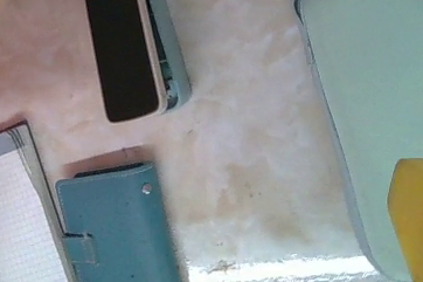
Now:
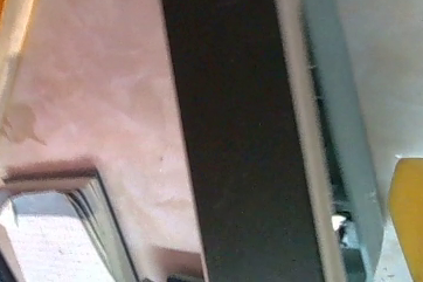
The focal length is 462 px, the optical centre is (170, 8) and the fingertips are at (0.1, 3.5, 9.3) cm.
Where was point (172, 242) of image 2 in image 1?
[77, 156]
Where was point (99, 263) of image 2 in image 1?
[26, 183]
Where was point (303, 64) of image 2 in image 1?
out of view
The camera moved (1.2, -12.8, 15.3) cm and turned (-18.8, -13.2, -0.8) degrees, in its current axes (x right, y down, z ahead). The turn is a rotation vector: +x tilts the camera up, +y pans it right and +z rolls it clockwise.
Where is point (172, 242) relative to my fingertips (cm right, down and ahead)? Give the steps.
In image 1: (77, 156)
Lens distortion: small
With the camera's turn undone = (77, 156) rotated by (18.8, 13.2, 0.8) degrees = (186, -3)
Disparity in y = -3 − 242 = -245 px
Pixels from centre = -3 − 8 = -11 px
Depth = (focal length × move down − pixels from centre × move ahead) / disparity = (462 × (-12.8) − (-11) × 15.3) / (-245) = (-5913.6 − (-168.3)) / (-245) = -5745.3 / (-245) = 23.5 cm
Right of the camera = (x − centre x) × depth / focal length = (172 − 170) × 23.5 / 462 = 0.1 cm
Down from the camera = (y − centre y) × depth / focal length = (242 − 8) × 23.5 / 462 = 11.9 cm
Offset = (right, down, depth) − fingertips = (0.1, 11.9, 23.5) − (0.1, 3.5, 9.3) = (0.0, 8.4, 14.2) cm
Between the fingers? no
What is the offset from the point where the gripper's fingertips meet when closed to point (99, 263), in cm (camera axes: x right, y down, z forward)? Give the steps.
In image 1: (26, 183)
Lens distortion: small
With the camera's turn undone = (26, 183) rotated by (18.8, 13.2, 0.8) degrees = (142, 18)
Disparity in y = 18 − 263 = -245 px
Pixels from centre = 18 − 8 = 10 px
Depth = (focal length × move down − pixels from centre × move ahead) / disparity = (462 × (-12.8) − 10 × 15.3) / (-245) = (-5913.6 − 153) / (-245) = -6066.6 / (-245) = 24.8 cm
Right of the camera ≈ -3.8 cm
Down from the camera ≈ 13.9 cm
Offset = (right, down, depth) − fingertips = (-3.8, 13.9, 24.8) − (0.1, 3.5, 9.3) = (-3.9, 10.4, 15.5) cm
Between the fingers? no
